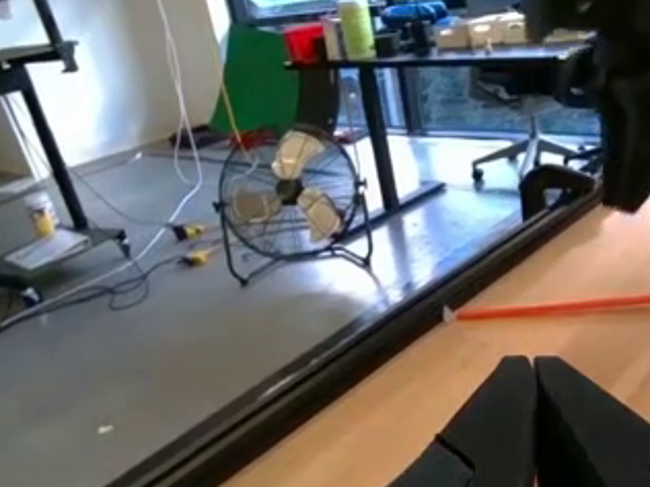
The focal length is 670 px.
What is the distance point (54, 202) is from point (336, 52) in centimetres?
223.0

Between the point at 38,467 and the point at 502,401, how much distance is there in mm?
2071

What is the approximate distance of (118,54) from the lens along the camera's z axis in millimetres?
4923

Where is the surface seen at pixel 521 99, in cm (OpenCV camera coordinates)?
(78.9, -58.2, 261.2)

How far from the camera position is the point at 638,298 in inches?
17.62

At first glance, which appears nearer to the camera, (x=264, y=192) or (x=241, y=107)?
(x=264, y=192)

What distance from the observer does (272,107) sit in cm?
370.6

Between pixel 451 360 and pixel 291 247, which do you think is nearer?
pixel 451 360

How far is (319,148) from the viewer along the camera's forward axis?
2781 mm

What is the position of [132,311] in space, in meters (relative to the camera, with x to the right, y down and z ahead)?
(-0.720, 0.266, 2.752)

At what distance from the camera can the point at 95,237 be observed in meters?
3.351

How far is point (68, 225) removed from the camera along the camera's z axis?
3716mm

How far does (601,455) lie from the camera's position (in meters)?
0.066

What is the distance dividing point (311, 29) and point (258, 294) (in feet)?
3.443

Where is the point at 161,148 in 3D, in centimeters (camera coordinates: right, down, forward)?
(-119.1, -70.6, 540.4)

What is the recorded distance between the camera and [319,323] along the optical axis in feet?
7.567

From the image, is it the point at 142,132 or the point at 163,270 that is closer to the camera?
the point at 163,270

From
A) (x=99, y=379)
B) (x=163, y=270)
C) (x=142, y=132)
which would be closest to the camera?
(x=99, y=379)

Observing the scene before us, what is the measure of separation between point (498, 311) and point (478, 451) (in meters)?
0.426

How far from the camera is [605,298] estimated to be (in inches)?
18.01

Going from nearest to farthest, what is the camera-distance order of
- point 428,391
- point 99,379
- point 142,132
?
point 428,391 < point 99,379 < point 142,132

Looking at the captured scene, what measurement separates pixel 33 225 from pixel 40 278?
612 mm

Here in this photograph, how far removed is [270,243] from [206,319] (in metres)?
0.463
